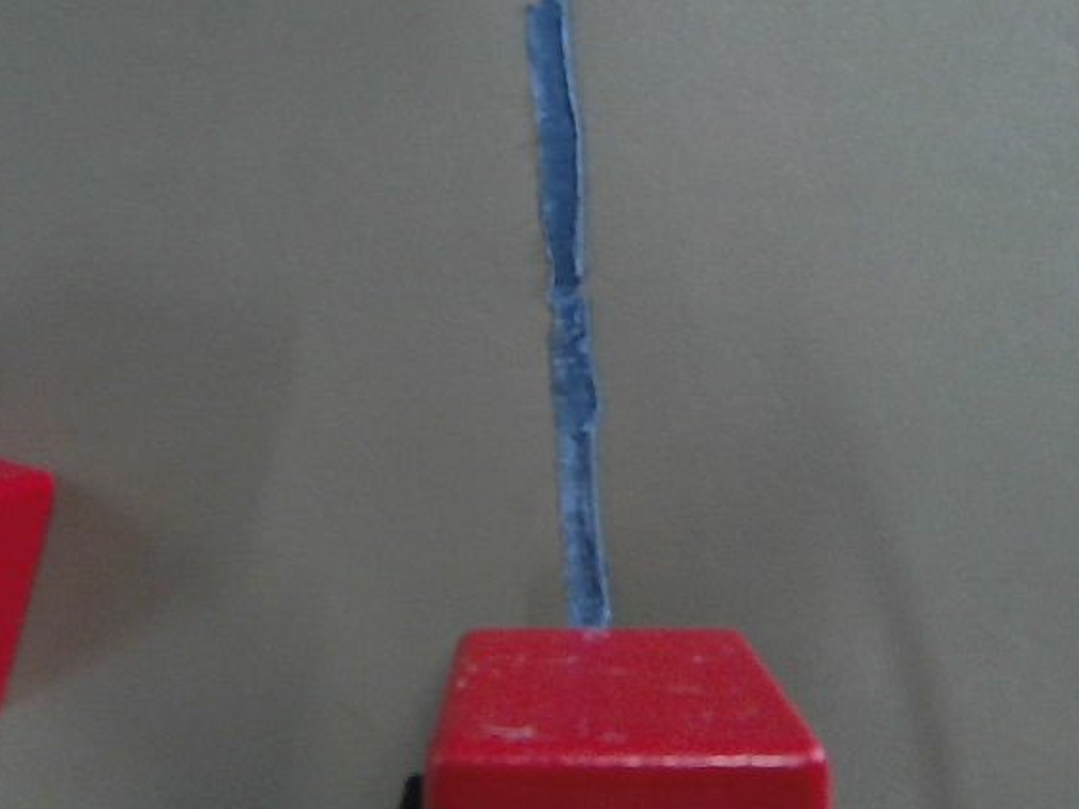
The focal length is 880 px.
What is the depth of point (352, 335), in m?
0.174
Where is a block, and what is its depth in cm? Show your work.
Location: (634, 718)
Edge pixels: (439, 719), (798, 719)
Apparent size = 798 − 439 = 359 px
Real size ≈ 4.9 cm
Depth = focal length × real size / apparent size = 880 × 4.9 / 359 = 12.0 cm
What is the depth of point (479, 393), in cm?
17.3
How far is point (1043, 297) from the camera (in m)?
0.172
